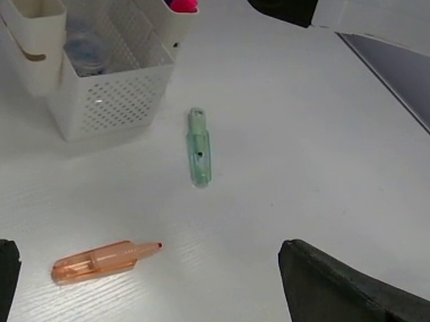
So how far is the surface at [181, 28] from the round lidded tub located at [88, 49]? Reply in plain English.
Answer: About 119 millimeters.
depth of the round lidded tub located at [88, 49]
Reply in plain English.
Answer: Close to 541 millimeters.
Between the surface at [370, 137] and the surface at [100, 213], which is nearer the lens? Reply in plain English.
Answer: The surface at [100, 213].
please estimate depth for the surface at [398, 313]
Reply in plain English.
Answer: Roughly 84 millimeters.
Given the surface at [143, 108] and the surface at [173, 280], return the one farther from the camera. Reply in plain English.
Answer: The surface at [143, 108] is the more distant one.
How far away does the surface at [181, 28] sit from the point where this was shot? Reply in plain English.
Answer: Depth: 517 millimeters.
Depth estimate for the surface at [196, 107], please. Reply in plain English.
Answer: Close to 606 millimeters.
